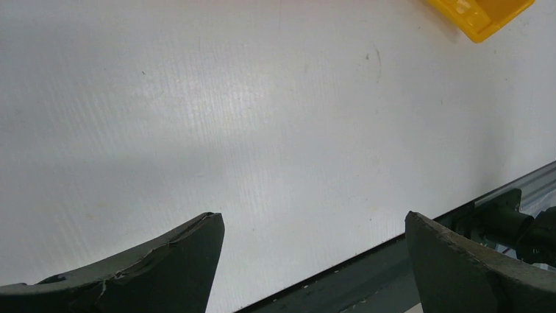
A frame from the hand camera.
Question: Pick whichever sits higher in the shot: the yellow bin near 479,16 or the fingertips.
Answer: The yellow bin near 479,16.

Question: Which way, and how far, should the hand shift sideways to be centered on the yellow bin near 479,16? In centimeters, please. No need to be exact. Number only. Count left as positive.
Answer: -19

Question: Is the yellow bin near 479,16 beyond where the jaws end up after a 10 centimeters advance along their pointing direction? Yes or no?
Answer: Yes.

